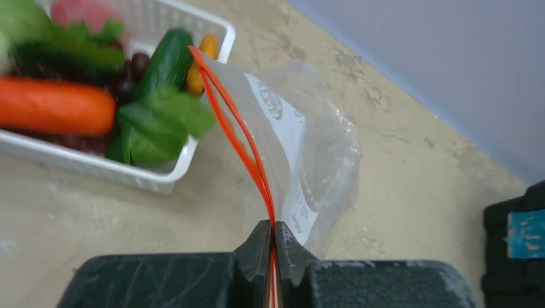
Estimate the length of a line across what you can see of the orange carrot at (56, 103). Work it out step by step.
Actual size: about 4.5 cm
Edges: (54, 133), (58, 81)
Size in the image = sqrt((58 - 54)^2 + (133 - 81)^2) = 52 px
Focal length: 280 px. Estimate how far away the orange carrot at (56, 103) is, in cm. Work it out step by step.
Distance from the camera = focal length * actual size / size in the image = 280 * 4.5 / 52 = 24.2 cm
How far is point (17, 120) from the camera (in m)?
0.221
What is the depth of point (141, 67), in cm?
30.9
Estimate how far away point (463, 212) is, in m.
0.449
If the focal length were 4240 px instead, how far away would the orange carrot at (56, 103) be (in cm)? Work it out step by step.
Distance from the camera = focal length * actual size / size in the image = 4240 * 4.5 / 52 = 366.9 cm
